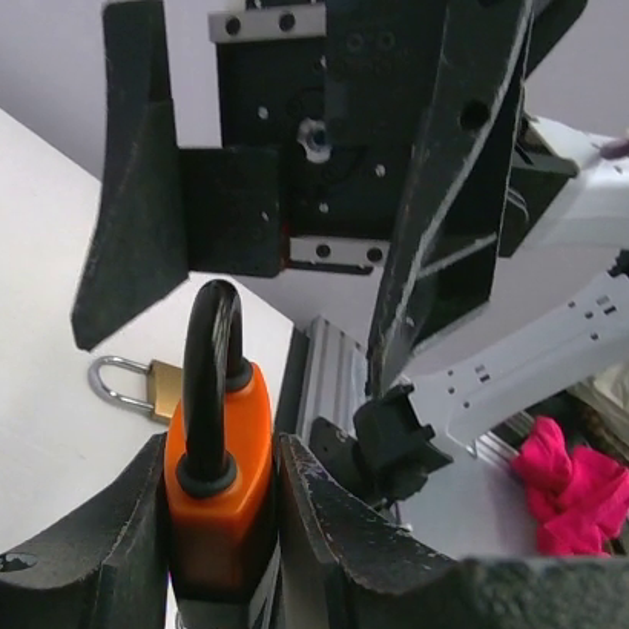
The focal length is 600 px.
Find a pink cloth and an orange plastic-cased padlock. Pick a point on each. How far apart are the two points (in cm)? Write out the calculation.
Pink cloth: pixel (579, 494), depth: about 85.5 cm
Orange plastic-cased padlock: pixel (218, 444), depth: about 10.5 cm
Difference in the image plane: about 52.1 cm
Depth difference = 85.5 - 10.5 = 75.0 cm
Straight-line distance = sqrt(difference in the image plane^2 + depth difference^2) = sqrt(52.1^2 + 75.0^2) = 91.3 cm
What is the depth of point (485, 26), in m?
0.159
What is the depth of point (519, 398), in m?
0.497
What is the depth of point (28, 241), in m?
0.597
